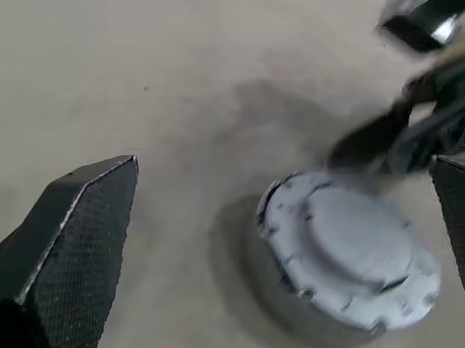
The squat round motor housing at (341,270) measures 85mm across.
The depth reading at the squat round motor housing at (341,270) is 186mm.
